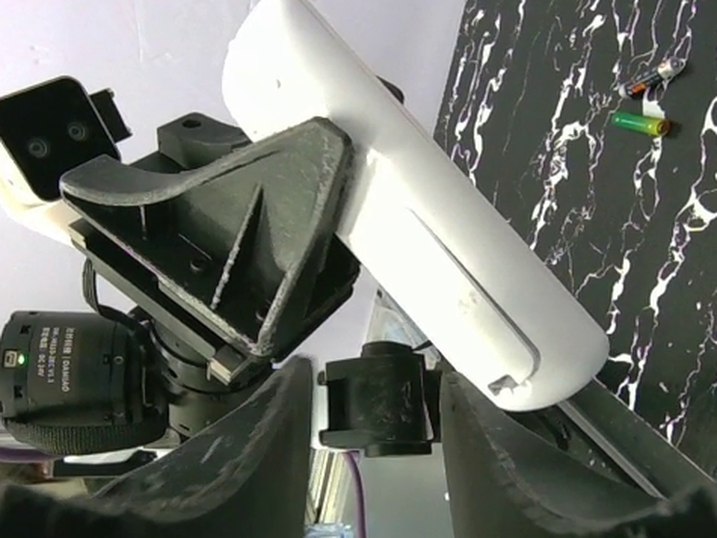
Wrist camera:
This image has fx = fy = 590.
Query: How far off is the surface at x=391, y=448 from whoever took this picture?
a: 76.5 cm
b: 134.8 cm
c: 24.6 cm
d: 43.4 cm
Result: d
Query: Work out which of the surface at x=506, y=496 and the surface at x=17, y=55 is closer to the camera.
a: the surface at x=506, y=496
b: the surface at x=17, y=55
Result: a
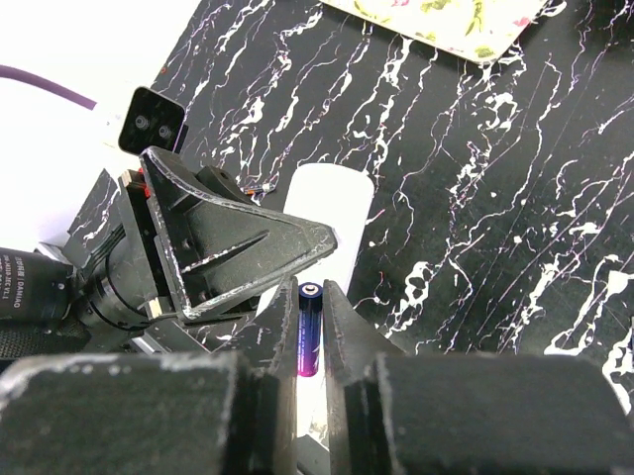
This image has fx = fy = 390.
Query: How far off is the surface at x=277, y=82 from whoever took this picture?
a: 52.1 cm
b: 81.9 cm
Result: a
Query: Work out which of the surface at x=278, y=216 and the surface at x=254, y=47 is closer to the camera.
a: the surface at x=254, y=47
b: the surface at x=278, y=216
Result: b
